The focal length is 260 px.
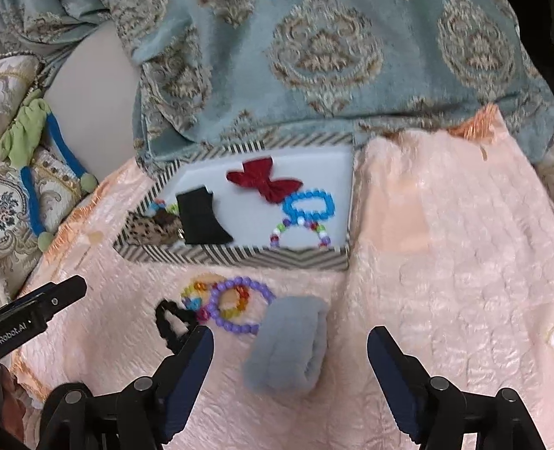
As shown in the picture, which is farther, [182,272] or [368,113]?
[368,113]

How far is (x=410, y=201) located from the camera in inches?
11.34

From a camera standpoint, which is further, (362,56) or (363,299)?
(362,56)

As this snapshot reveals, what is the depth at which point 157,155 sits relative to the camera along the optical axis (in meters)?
0.547

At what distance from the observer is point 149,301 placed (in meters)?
0.280

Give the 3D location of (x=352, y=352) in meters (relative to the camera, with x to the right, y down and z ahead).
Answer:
(0.055, 0.092, 0.168)

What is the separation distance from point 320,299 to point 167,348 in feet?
0.527

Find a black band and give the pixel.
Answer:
(202, 221)

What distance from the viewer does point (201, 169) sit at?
481 mm

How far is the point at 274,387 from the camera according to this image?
14.5 cm

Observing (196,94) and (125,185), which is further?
(125,185)

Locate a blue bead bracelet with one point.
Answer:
(310, 206)

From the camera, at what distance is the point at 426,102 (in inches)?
14.73

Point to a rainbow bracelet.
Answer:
(195, 295)

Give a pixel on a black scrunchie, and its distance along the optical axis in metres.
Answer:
(170, 319), 0.252 metres

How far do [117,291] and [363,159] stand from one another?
0.389 metres

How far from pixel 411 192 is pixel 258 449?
0.319m

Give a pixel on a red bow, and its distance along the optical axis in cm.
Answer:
(267, 181), 35.9 cm

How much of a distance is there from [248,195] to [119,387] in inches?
11.82

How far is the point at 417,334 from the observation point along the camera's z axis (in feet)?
0.568

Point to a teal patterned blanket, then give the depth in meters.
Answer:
(306, 47), 0.403 meters

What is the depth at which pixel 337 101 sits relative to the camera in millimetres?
428

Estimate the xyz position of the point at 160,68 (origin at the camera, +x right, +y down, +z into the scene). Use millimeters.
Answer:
(-252, -351, 456)
